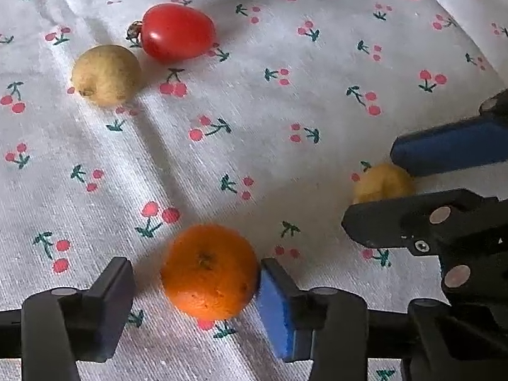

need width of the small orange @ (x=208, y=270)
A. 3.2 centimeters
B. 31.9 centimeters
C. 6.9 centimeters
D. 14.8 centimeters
A.
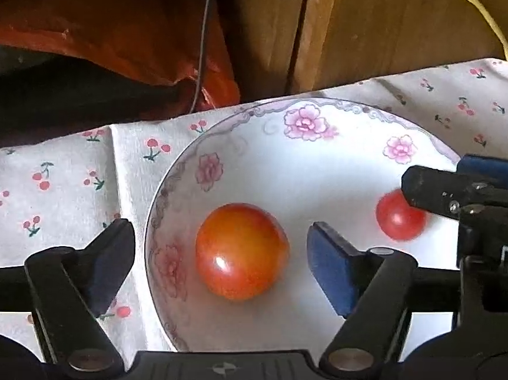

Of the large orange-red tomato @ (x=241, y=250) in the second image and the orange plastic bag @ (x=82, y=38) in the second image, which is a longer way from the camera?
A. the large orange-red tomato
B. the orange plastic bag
B.
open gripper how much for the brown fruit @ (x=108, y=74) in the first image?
3.1 centimeters.
